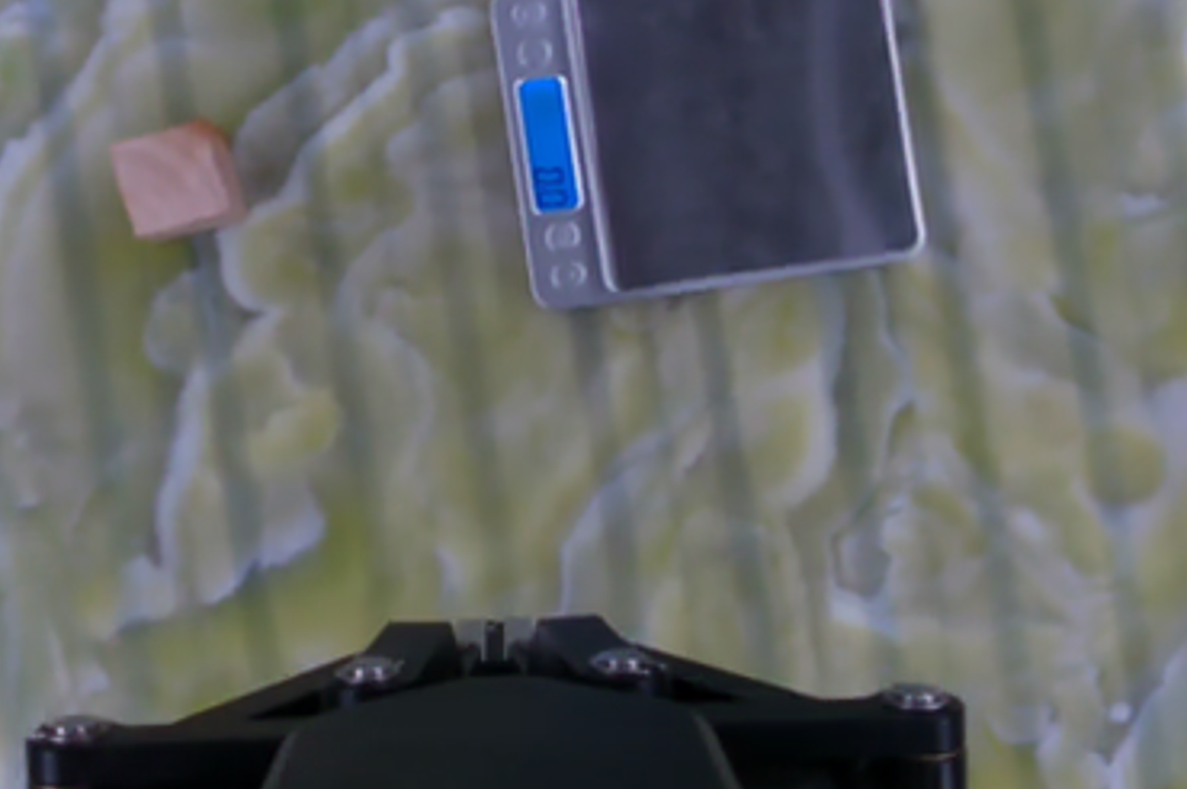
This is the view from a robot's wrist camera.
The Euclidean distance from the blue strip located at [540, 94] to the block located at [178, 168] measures 11.7 centimetres.
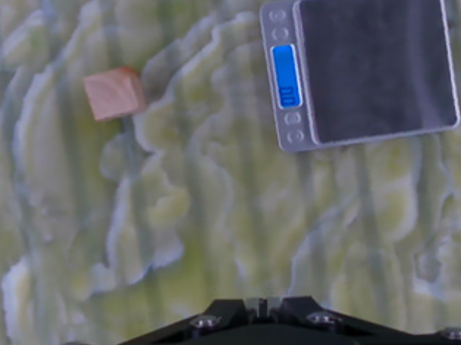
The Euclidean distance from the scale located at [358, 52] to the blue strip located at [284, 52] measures 5.2 centimetres.
